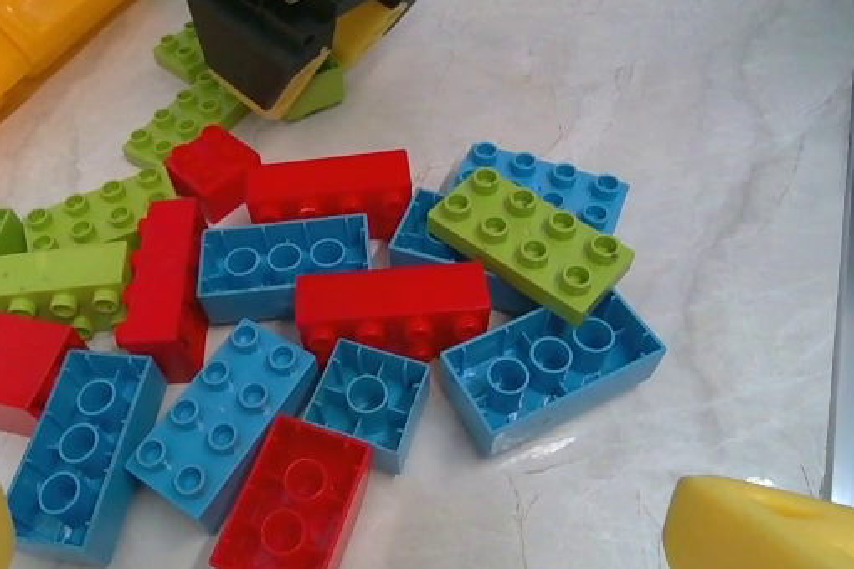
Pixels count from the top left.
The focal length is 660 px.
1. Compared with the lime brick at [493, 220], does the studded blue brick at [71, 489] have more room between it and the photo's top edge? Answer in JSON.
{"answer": "yes"}
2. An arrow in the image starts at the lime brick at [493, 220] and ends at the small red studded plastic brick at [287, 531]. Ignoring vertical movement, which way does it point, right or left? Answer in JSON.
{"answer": "left"}
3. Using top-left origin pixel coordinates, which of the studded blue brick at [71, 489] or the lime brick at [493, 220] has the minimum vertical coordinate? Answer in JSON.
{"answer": "the lime brick"}
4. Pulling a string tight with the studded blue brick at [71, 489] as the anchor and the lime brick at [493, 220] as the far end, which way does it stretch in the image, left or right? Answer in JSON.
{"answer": "right"}
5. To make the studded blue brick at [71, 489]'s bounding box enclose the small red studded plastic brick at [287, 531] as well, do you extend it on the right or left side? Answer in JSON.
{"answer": "right"}
